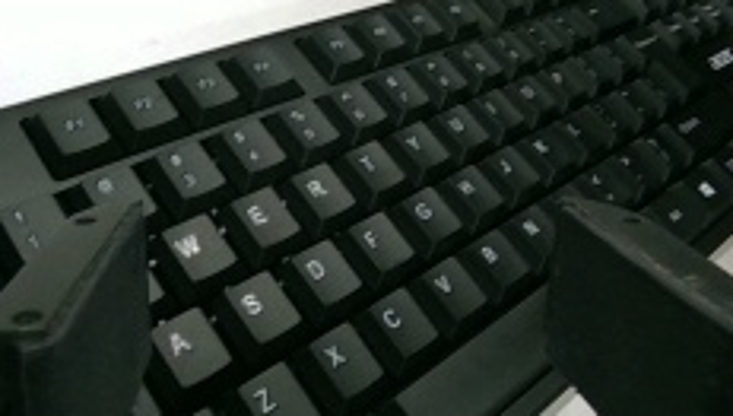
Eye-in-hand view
the black keyboard near (509, 87) depth from viewpoint:
22.8 centimeters.
depth order the point at (591, 112) vs the point at (480, 169) - farther:
The point at (591, 112).
which farther the point at (360, 49) vs the point at (293, 274):
The point at (360, 49).
true distance the black keyboard near (509, 87) to the point at (322, 261):
10.3 centimeters.
farther target (the point at (191, 26), the point at (322, 261)):
The point at (191, 26).
depth at the point at (417, 258):
17.3 centimeters.
measured distance the point at (417, 258) to the point at (293, 274):
3.4 centimeters.
distance the point at (480, 169) to the point at (191, 26):
10.3 centimeters.
